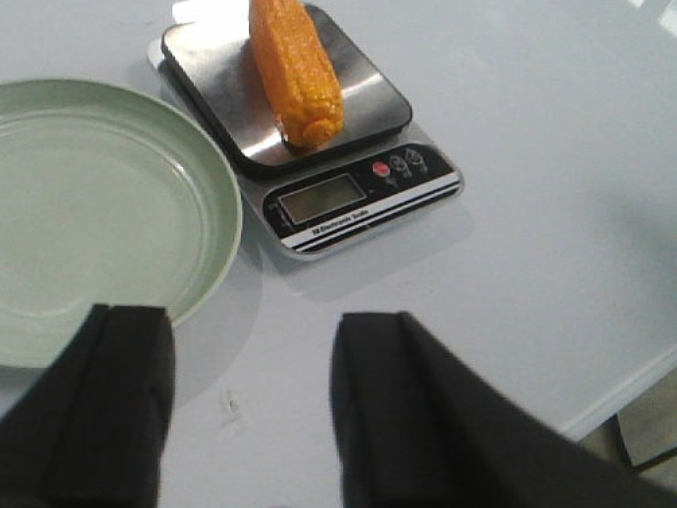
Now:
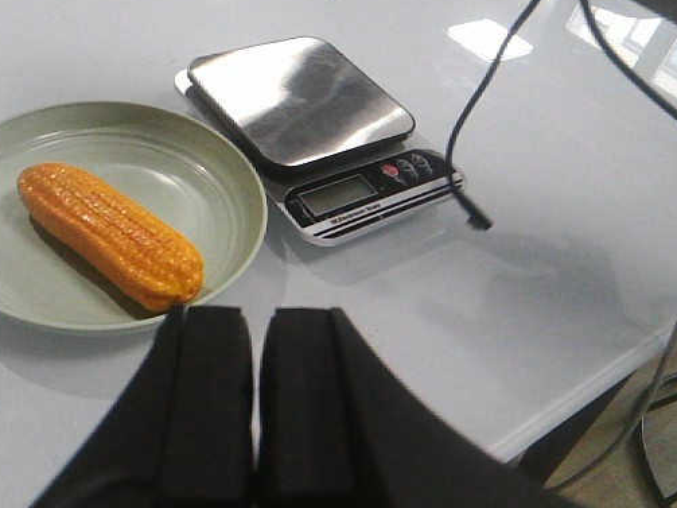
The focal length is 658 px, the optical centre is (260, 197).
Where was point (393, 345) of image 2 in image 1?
hidden
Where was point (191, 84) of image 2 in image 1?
[165, 57]
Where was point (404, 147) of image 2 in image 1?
[398, 141]
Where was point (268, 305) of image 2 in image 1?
[237, 324]
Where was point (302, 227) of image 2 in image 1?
[280, 237]
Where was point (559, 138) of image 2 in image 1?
[568, 125]
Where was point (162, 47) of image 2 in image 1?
[137, 7]
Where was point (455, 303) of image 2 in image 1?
[443, 325]
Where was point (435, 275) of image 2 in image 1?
[423, 290]
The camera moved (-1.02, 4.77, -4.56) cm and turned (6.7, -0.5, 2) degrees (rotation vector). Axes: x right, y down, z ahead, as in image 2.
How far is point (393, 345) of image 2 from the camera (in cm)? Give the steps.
In image 1: hidden, so can't triangulate
Estimated depth ~ 39.1 cm
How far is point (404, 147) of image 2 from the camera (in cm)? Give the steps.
In image 1: (398, 141)
Lens distortion: small
With the camera's turn undone = (398, 141) rotated by (-6.7, 0.5, -2) degrees = (403, 213)
Disparity in y = 213 - 147 = 66 px
Pixels from centre = 213 - 197 = 16 px
Depth = (focal length * move down - pixels from centre * move ahead) / disparity = (658 * 4.77 - 16 * (-4.56)) / 66 = (3138.66 - (-72.96)) / 66 = 3211.62 / 66 = 48.7 cm
